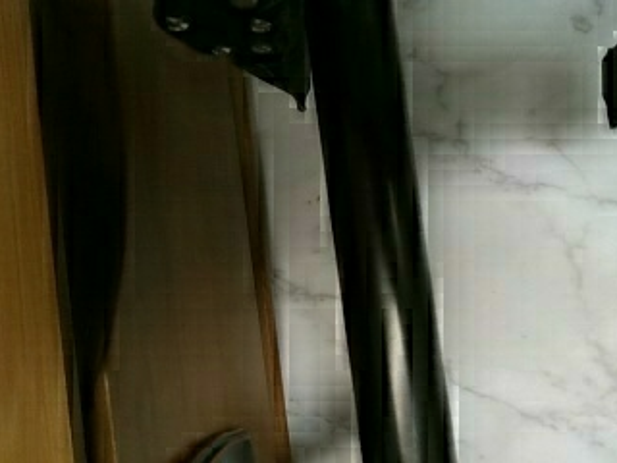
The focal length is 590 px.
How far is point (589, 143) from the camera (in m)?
0.204
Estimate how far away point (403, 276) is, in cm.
13.2
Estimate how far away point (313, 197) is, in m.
0.219
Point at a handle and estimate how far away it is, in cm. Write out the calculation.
Position in the image: (373, 251)
Opposite edges: (334, 237), (421, 225)
Apparent size = sqrt((421 - 334)^2 + (237 - 225)^2) = 88 px
Real size ≈ 2.0 cm
Distance = focal length * real size / apparent size = 590 * 2.0 / 88 = 13.4 cm
